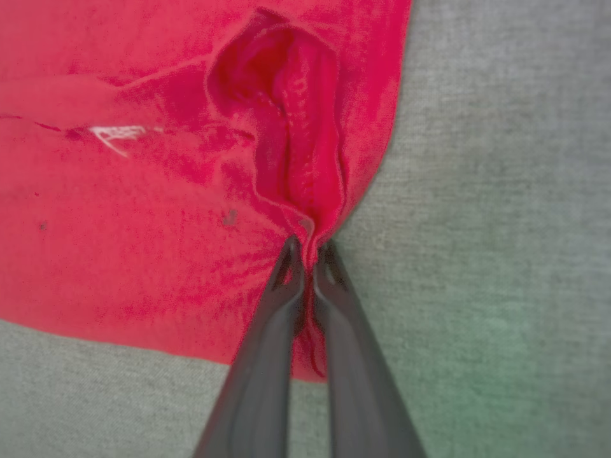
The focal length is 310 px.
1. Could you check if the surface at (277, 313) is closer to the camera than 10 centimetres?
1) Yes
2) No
1) Yes
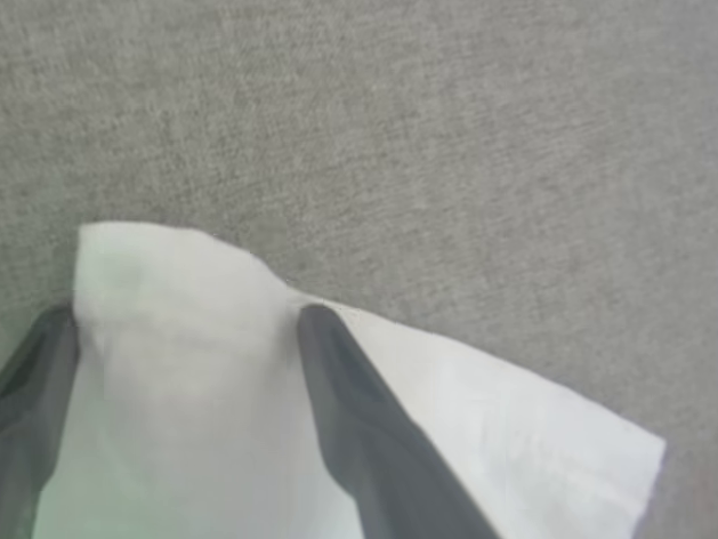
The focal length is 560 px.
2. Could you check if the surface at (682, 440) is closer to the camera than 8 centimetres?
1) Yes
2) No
2) No
